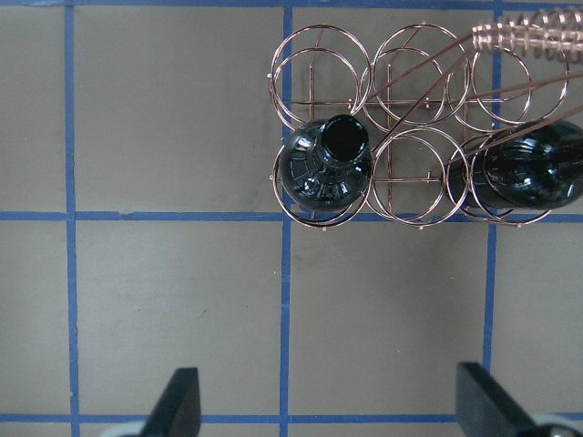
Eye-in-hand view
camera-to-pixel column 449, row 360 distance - 49.5 centimetres
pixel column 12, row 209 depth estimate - 47.6 centimetres
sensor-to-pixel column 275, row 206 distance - 48.1 centimetres
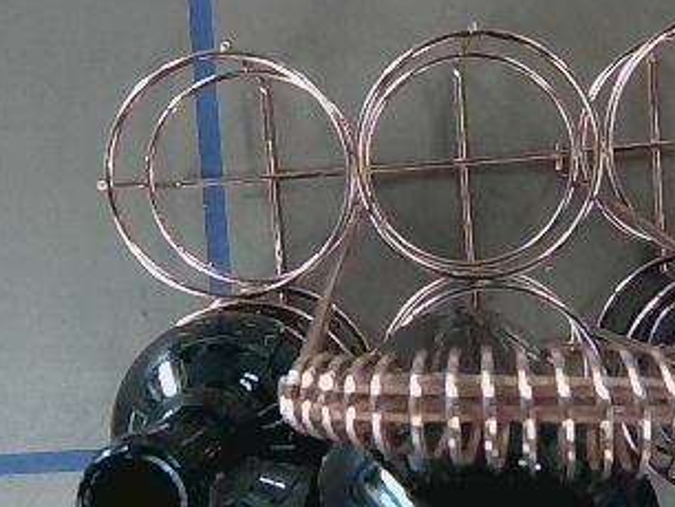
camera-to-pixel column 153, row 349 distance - 32.2 centimetres
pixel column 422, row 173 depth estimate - 46.7 centimetres
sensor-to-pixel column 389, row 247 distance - 46.9 centimetres
